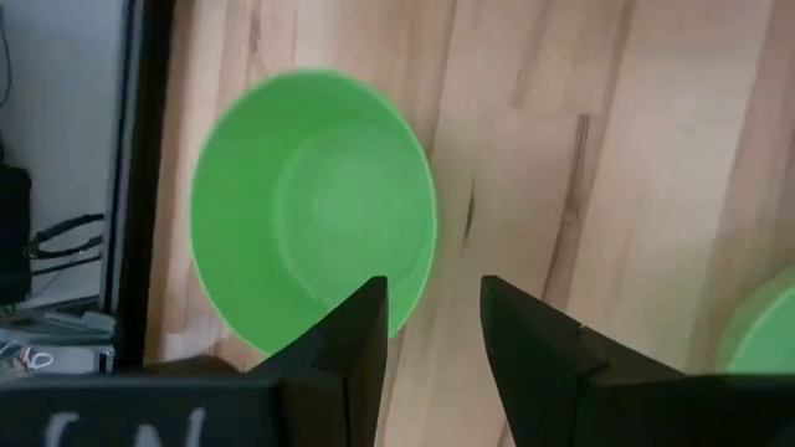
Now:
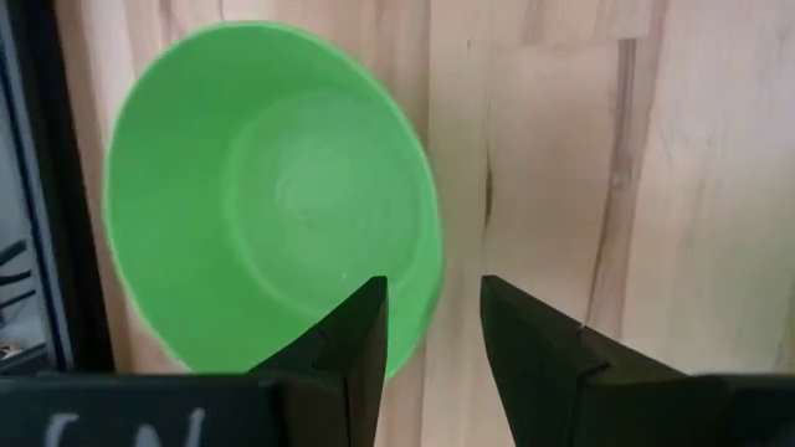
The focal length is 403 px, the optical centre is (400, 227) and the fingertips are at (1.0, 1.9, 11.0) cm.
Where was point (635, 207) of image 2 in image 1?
[579, 240]
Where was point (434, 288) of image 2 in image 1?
[424, 286]
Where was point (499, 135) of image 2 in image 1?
[484, 172]
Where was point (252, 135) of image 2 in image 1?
[302, 157]
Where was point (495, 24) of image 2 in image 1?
[491, 90]
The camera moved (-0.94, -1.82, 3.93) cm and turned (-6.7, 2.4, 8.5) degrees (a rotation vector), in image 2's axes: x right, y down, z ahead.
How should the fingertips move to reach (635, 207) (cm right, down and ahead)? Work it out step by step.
In image 1: (579, 240)
Lens distortion: small
With the camera's turn undone = (579, 240) rotated by (6.7, -2.4, -8.5) degrees = (557, 168)
Disparity in x = 557 - 635 = -78 px
Pixels from centre = 557 - 400 = 157 px
Depth = (focal length · move right - pixels from centre · move ahead) / disparity = (403 · (-0.94) - 157 · 3.93) / (-78) = (-378.82 - 617.01) / (-78) = -995.83 / (-78) = 12.8 cm
Right of the camera = (x - centre x) · depth / focal length = (635 - 400) · 12.8 / 403 = 7.5 cm
Down from the camera = (y - centre y) · depth / focal length = (207 - 227) · 12.8 / 403 = -0.6 cm
Offset = (right, down, depth) - fingertips = (7.5, -0.6, 12.8) - (1.0, 1.9, 11.0) = (6.5, -2.5, 1.8) cm
Would the fingertips close on that exact spot? no
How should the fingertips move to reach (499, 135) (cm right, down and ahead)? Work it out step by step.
In image 1: (484, 172)
Lens distortion: small
With the camera's turn undone = (484, 172) rotated by (6.7, -2.4, -8.5) degrees = (456, 113)
Disparity in x = 456 - 499 = -43 px
Pixels from centre = 456 - 400 = 56 px
Depth = (focal length · move right - pixels from centre · move ahead) / disparity = (403 · (-0.94) - 56 · 3.93) / (-43) = (-378.82 - 220.08) / (-43) = -598.9 / (-43) = 13.9 cm
Right of the camera = (x - centre x) · depth / focal length = (499 - 400) · 13.9 / 403 = 3.4 cm
Down from the camera = (y - centre y) · depth / focal length = (135 - 227) · 13.9 / 403 = -3.2 cm
Offset = (right, down, depth) - fingertips = (3.4, -3.2, 13.9) - (1.0, 1.9, 11.0) = (2.4, -5.1, 2.9) cm
Would the fingertips close on that exact spot? no
